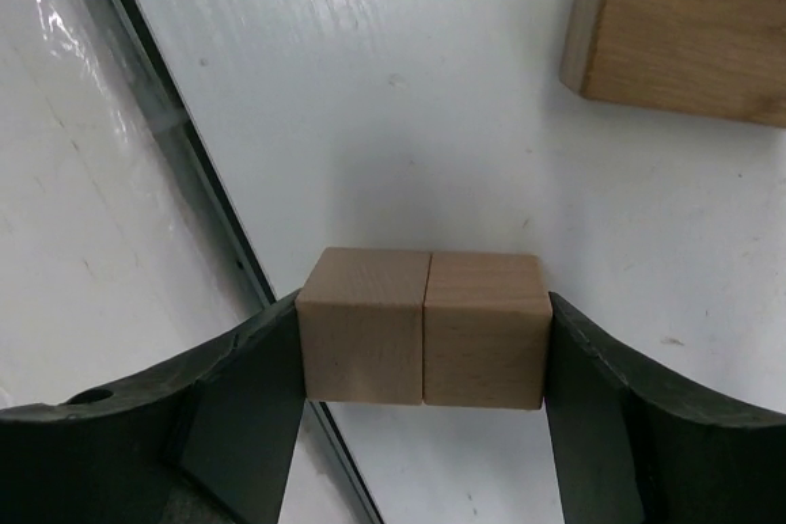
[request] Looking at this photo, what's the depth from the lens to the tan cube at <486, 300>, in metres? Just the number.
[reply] 0.123
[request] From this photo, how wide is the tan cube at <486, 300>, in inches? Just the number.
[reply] 1.1
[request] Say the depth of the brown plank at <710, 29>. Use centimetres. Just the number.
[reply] 9.7
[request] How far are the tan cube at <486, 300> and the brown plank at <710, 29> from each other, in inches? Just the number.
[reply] 2.8
